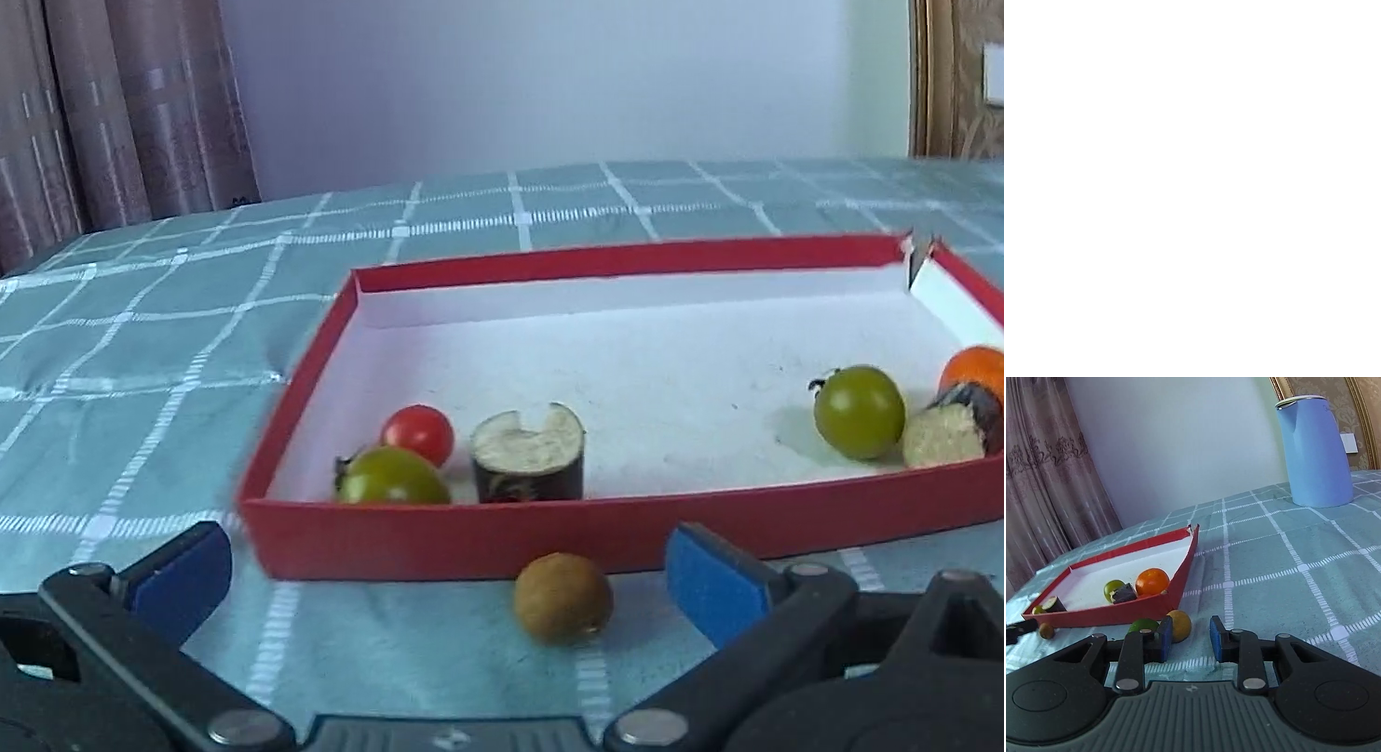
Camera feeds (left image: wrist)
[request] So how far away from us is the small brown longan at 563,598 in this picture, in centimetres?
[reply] 17.1 cm
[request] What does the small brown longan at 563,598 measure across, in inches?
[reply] 1.0 in
